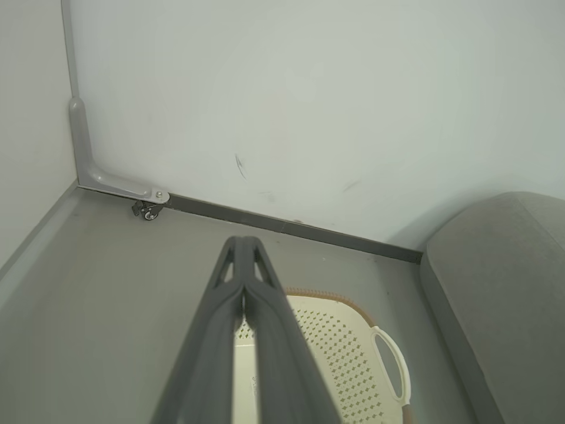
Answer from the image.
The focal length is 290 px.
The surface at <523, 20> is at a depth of 0.454 m.
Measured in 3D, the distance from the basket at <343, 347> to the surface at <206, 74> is 0.543 m.
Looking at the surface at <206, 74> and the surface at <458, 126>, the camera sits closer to the surface at <206, 74>.
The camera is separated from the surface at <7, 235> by 0.394 m.
